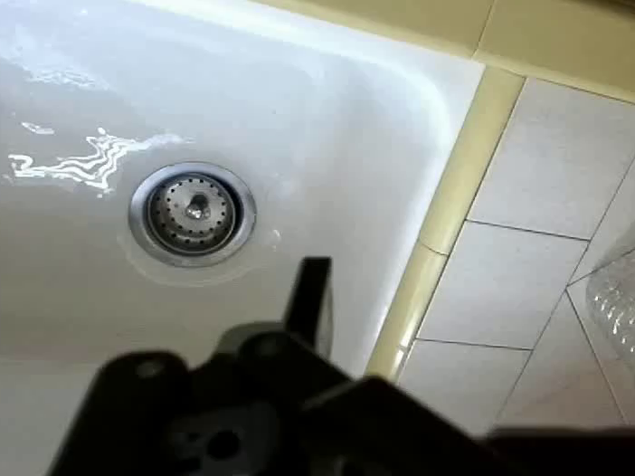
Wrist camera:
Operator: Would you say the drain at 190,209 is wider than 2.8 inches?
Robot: Yep
